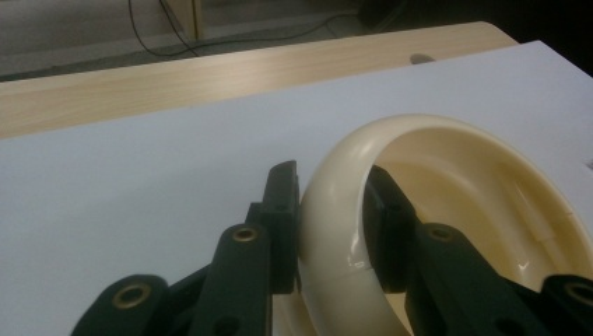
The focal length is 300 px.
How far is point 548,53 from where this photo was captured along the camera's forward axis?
1.649 feet

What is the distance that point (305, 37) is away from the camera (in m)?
1.536

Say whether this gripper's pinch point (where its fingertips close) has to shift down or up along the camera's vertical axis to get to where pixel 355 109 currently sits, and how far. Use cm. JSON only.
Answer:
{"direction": "up", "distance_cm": 7.0}

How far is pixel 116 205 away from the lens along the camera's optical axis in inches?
8.77

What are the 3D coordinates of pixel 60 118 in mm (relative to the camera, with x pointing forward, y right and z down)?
(285, -222, -47)

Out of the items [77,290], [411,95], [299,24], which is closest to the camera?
[77,290]

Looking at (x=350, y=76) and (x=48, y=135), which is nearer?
(x=48, y=135)

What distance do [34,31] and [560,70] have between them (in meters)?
1.678

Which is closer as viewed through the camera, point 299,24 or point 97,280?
point 97,280

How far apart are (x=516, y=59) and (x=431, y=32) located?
13.7 cm

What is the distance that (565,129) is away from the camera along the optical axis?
0.384 m

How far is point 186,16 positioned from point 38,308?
4.454 ft

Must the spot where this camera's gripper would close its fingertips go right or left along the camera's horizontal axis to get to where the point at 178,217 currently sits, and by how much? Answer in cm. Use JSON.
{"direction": "left", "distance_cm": 9.8}

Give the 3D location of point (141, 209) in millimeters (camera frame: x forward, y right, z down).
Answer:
(224, -114, 31)

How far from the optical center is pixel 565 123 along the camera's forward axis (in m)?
0.392

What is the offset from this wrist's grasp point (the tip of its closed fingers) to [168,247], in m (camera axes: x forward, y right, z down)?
(0.100, -0.100, 0.049)

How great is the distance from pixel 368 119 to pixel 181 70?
22.2 cm

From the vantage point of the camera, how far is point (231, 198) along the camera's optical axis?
0.243 metres

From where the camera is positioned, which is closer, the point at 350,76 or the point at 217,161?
the point at 217,161

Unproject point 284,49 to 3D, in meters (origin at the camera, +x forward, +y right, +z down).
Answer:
(0.413, -0.014, -0.160)

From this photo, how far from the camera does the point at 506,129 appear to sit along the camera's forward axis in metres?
0.362

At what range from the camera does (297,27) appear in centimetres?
156.8

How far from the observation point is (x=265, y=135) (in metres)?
0.288

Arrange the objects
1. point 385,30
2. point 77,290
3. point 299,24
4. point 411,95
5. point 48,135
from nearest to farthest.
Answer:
point 77,290 → point 48,135 → point 411,95 → point 385,30 → point 299,24

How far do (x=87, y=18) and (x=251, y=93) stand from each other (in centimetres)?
132.1

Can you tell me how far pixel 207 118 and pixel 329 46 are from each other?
236 millimetres

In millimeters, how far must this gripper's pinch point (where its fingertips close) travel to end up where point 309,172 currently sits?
159
